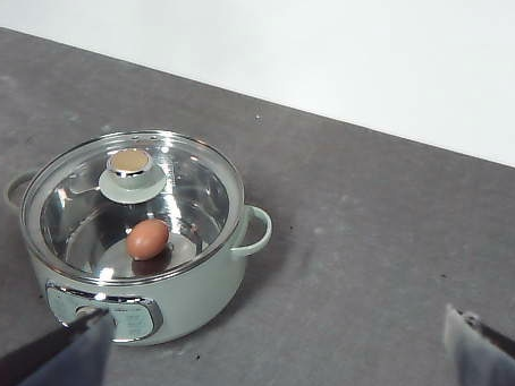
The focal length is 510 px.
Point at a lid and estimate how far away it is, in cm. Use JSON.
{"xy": [116, 180], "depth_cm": 52.1}
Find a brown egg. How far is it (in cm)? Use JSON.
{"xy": [146, 241], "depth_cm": 59.7}
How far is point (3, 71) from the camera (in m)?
0.932
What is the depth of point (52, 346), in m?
0.101
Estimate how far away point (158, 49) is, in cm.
95.8
